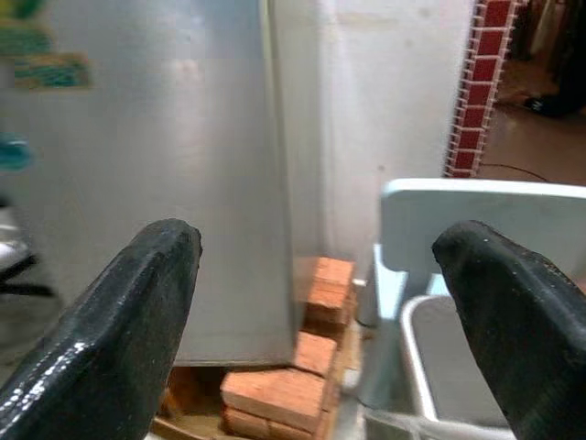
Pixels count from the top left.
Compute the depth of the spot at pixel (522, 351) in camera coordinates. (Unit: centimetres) 6.8 centimetres
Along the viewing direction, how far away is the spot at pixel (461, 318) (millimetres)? 92 millimetres
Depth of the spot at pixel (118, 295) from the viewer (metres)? 0.064 metres
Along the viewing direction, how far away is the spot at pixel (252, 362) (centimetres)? 80.2 centimetres
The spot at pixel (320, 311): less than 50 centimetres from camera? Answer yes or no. no
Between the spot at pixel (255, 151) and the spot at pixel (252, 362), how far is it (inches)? 19.5 inches
